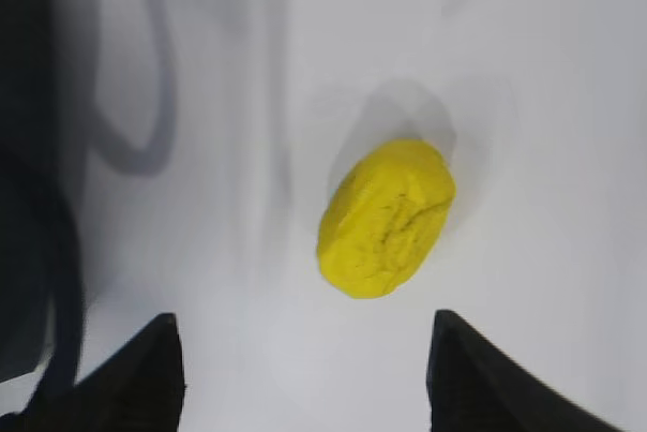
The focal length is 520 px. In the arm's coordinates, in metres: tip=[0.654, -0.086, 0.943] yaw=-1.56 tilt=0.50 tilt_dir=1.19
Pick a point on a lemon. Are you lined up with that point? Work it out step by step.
Lemon: pixel (384, 220)
Spot straight below the gripper: (417, 239)
Error right in the picture ≈ -0.012 m
Error up in the picture ≈ 0.008 m
Picture right, in the arm's axes = (cos(yaw), sin(yaw)) = (cos(-1.56), sin(-1.56)) = (0.011, -1.000)
Picture up, in the arm's axes = (-sin(yaw), cos(yaw)) = (1.000, 0.011)
Move = error right · picture right + error up · picture up = -0.012 · (0.011, -1.000) + 0.008 · (1.000, 0.011) = (0.008, 0.012) m
Goal = tip + move = (0.654, -0.086) + (0.008, 0.012) = (0.662, -0.074) m
Distance to move = √(0.008² + 0.012²) = 0.014 m
Lined up (within 0.02 m)? 0.014 < 0.02, so yes
